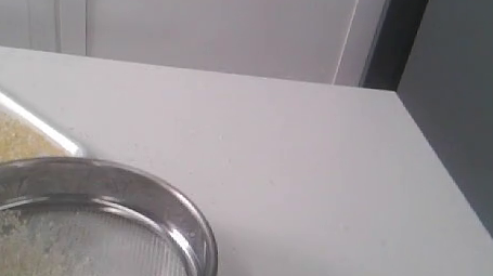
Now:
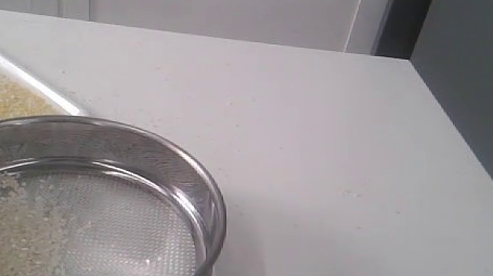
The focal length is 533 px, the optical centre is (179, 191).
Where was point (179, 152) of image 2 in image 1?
[171, 190]
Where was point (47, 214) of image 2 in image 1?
[47, 251]
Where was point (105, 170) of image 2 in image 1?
[102, 206]
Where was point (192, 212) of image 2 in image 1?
[185, 247]
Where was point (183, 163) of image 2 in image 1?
[176, 200]
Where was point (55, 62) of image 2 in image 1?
[54, 98]
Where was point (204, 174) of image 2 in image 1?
[194, 210]
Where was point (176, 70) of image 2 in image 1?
[170, 105]
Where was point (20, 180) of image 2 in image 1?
[21, 217]
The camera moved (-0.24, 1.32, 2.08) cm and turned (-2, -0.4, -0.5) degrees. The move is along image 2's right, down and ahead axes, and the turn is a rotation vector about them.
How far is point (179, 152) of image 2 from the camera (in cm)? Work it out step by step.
In image 1: (171, 190)
Lens distortion: small
Without the rotation = (171, 190) rotated by (2, 0.4, 0.5) degrees = (175, 171)
Parallax in y = 171 - 152 = 19 px
Pixels from centre = 171 - 191 = -20 px
Depth = (focal length * move down - pixels from centre * move ahead) / parallax = (533 * 1.32 - (-20) * 2.08) / 19 = (703.56 - (-41.6)) / 19 = 745.16 / 19 = 39.2 cm
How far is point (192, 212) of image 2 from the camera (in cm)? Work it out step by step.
In image 1: (185, 247)
Lens distortion: small
Without the rotation = (185, 247) rotated by (2, 0.4, 0.5) degrees = (188, 228)
Parallax in y = 228 - 212 = 16 px
Pixels from centre = 228 - 191 = 37 px
Depth = (focal length * move down - pixels from centre * move ahead) / parallax = (533 * 1.32 - 37 * 2.08) / 16 = (703.56 - 76.96) / 16 = 626.6 / 16 = 39.2 cm
